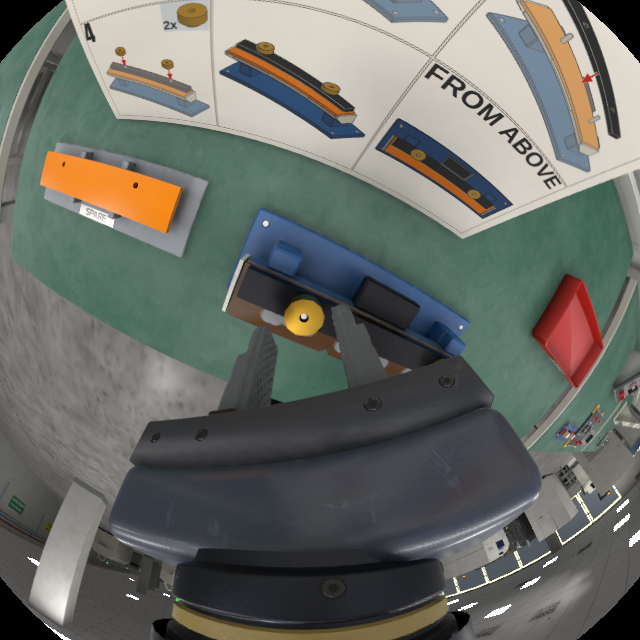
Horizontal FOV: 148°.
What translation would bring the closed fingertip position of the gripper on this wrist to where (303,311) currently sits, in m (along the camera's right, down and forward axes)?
(-0.001, -0.012, 0.012)

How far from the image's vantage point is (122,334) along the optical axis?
1179 millimetres

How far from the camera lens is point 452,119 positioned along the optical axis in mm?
106

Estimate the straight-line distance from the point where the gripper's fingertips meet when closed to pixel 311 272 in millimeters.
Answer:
98

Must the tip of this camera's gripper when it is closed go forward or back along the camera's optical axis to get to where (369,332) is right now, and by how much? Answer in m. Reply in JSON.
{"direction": "forward", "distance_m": 0.040}

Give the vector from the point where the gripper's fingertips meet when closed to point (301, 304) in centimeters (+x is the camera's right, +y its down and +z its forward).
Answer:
(-0.2, -1.6, 1.0)

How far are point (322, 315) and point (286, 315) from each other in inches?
0.97

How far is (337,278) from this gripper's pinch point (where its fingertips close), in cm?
10.3

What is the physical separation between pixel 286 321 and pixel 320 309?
25 millimetres

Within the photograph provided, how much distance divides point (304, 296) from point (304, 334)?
27 millimetres

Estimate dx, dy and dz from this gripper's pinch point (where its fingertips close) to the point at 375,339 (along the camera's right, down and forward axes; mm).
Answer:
(56, 10, 43)

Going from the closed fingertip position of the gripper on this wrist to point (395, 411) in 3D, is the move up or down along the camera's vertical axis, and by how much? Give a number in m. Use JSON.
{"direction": "down", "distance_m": 0.016}

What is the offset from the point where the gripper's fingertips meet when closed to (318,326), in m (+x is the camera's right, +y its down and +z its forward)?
(0.009, -0.001, 0.018)

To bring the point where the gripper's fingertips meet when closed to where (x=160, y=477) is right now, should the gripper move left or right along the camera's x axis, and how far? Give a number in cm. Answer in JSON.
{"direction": "left", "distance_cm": 3.3}

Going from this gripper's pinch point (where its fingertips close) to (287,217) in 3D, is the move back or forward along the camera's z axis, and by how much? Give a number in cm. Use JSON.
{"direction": "forward", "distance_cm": 6.7}

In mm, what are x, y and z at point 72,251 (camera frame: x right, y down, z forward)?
(-335, -93, 205)

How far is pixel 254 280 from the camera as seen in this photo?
0.171m

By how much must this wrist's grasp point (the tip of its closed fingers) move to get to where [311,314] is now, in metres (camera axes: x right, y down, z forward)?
(0.005, -0.010, 0.013)

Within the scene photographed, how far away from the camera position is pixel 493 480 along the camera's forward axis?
0.031 meters

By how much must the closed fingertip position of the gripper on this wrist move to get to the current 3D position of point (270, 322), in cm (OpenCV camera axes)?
(-3.0, -0.4, 4.1)
